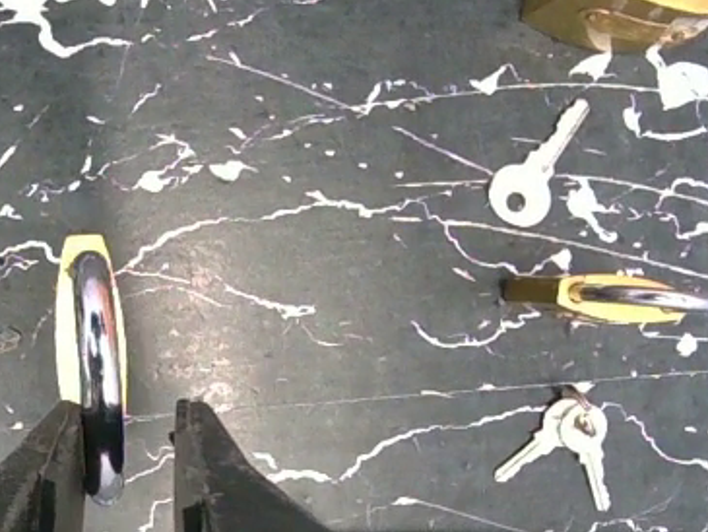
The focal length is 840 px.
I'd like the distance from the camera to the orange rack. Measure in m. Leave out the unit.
not in this picture
Find the single key. Give the pixel, then the depth in m.
(532, 179), 0.271m
